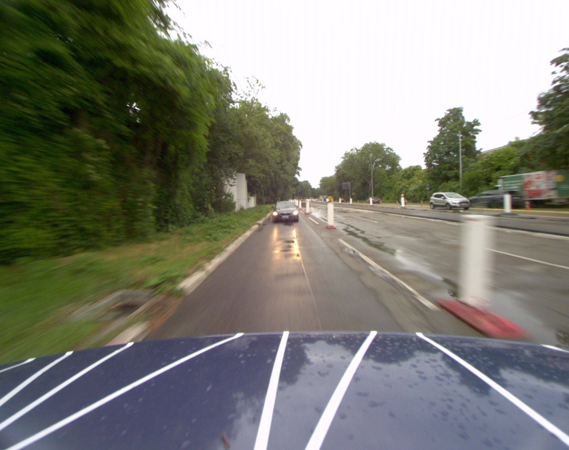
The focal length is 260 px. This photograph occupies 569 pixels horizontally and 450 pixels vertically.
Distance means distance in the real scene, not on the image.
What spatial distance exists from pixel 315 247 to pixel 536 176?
22.9m

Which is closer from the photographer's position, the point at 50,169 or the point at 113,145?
the point at 50,169

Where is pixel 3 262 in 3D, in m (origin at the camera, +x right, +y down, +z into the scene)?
(-5.48, 0.71, 5.21)

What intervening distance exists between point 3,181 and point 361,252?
874cm

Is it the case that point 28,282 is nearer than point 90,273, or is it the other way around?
point 28,282

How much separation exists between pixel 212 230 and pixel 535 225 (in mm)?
14786

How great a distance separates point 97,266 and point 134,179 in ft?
12.3

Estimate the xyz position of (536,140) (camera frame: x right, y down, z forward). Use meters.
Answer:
(26.47, -8.89, 26.18)

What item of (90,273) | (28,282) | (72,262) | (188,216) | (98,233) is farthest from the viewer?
(188,216)

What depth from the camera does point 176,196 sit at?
1095cm

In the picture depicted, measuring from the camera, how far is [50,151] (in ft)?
18.5

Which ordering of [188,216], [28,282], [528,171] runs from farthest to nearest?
[528,171]
[188,216]
[28,282]

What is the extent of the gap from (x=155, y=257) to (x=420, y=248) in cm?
798

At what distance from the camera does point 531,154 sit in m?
23.3

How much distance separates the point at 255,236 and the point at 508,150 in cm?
3069

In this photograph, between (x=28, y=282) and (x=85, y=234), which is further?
(x=85, y=234)

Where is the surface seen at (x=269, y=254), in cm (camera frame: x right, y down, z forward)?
(-44, 86, 802)

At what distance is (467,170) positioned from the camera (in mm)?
35243

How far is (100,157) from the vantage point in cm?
623

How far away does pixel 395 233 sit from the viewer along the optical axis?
1205 cm

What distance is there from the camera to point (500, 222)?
545 inches

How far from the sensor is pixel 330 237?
11.5 meters

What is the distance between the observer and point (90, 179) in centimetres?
609
